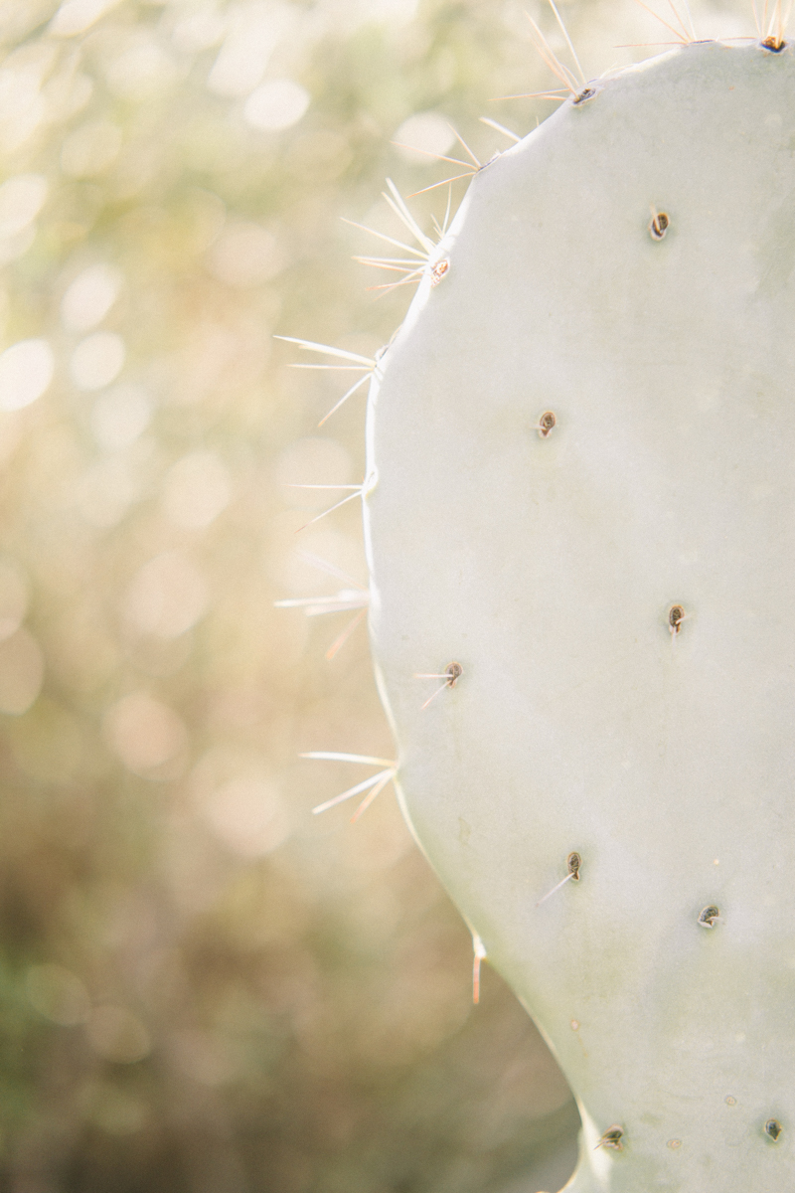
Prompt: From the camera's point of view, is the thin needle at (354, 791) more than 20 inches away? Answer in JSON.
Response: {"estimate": false}

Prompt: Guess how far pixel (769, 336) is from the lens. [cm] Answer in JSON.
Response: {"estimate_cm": 25.3}

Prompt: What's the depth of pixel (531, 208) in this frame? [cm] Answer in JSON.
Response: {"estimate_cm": 25.4}

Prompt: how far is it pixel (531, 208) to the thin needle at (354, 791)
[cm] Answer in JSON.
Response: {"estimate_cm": 15.3}

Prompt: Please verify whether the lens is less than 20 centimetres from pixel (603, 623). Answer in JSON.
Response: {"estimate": false}

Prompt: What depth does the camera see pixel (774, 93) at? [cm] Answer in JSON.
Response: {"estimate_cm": 24.7}

